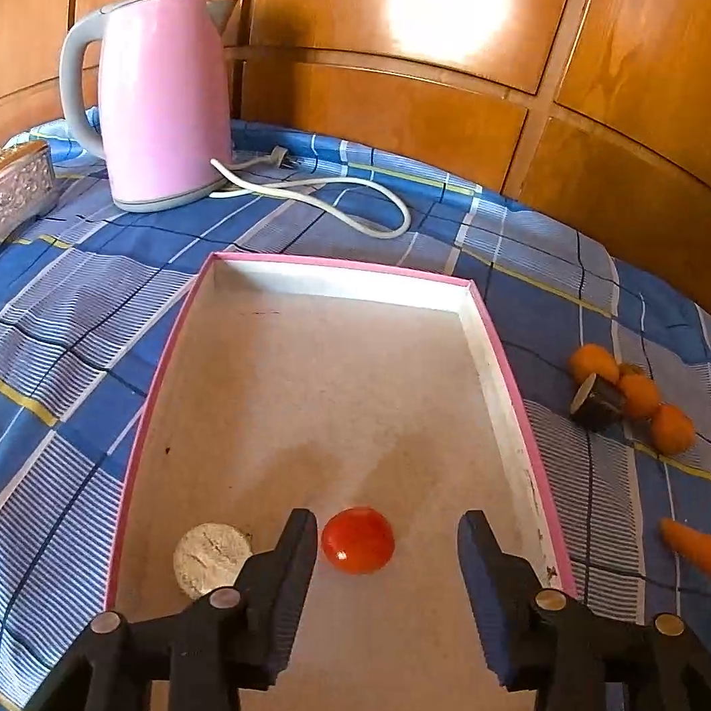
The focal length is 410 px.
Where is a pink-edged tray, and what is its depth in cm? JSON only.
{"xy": [327, 387], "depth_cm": 23.3}
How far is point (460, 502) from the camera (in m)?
0.204
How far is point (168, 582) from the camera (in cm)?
14.8
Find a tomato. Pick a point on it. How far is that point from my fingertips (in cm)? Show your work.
Where the fingertips would meet: pixel (384, 518), depth ≈ 13.1 cm
Tomato: pixel (356, 538), depth ≈ 15.6 cm
Forward = object depth − fingertip depth = 15.6 − 13.1 = 2.5 cm
Right of the fingertips ≈ -1.1 cm
Down from the fingertips ≈ 1.5 cm
Straight-line distance = √(forward² + right² + down²) = √(2.5² + (-1.1)² + 1.5²) = 3.1 cm
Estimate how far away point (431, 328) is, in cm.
28.2
